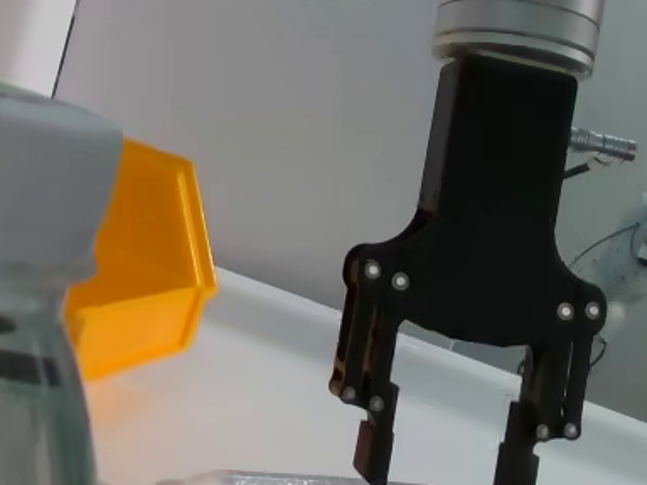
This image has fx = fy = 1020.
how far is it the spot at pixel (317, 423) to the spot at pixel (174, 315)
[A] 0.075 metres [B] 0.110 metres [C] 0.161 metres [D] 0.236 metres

B

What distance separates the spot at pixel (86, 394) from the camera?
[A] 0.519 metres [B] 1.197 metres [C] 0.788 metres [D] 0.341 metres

A

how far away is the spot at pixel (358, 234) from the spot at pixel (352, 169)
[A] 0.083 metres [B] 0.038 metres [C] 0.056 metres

C

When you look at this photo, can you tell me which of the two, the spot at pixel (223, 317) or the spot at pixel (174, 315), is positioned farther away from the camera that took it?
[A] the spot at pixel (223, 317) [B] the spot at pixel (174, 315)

A

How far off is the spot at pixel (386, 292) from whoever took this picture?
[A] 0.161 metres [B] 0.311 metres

B

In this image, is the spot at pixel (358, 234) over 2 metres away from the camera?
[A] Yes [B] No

B

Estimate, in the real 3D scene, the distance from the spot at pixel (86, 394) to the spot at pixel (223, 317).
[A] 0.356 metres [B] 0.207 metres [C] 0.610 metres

B

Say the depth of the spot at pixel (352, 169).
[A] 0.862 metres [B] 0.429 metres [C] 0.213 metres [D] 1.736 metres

A

